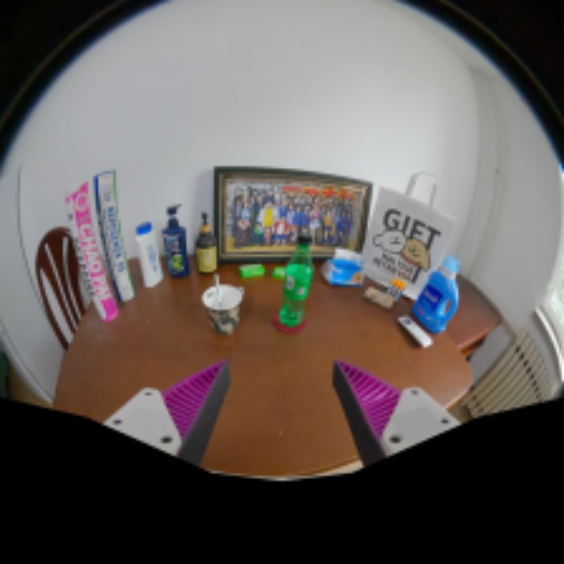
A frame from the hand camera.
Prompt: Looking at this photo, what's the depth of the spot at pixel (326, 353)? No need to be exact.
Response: 51 cm

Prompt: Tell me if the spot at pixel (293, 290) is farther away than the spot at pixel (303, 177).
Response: No

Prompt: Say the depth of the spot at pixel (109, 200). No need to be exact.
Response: 40 cm

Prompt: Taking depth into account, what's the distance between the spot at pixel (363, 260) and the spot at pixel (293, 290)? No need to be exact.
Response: 46 cm

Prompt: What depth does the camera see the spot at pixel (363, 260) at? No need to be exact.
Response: 83 cm

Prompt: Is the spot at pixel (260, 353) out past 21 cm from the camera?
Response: Yes

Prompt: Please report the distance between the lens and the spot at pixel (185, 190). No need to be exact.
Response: 70 cm

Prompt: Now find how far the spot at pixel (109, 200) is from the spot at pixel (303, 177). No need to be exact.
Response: 64 cm

